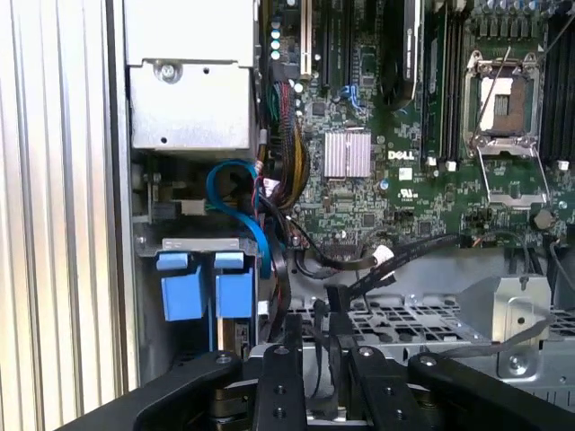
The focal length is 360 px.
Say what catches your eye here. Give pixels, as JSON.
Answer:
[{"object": "thin black wire", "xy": [320, 358]}, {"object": "blue cable", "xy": [211, 187]}]

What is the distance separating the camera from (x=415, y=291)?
14.70 inches

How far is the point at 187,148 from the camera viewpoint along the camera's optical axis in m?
0.190

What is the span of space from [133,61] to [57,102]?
0.213 meters

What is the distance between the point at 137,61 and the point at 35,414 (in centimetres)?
38.3

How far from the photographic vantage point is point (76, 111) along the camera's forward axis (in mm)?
339

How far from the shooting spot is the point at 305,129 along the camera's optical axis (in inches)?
13.16

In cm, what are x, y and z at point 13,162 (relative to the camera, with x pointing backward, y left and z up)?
(-33.8, 26.5, 5.4)

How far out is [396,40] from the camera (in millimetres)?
277

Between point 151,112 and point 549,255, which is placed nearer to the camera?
point 151,112

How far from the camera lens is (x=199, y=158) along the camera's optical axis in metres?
0.243

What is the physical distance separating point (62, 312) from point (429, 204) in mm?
384

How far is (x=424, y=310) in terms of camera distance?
1.161 feet

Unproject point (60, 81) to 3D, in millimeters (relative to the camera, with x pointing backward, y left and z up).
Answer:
(-335, 217, 132)

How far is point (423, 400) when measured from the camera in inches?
3.97

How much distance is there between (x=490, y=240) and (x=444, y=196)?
0.221 ft

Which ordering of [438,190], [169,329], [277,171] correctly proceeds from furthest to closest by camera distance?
1. [438,190]
2. [277,171]
3. [169,329]

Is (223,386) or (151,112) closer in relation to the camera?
(223,386)
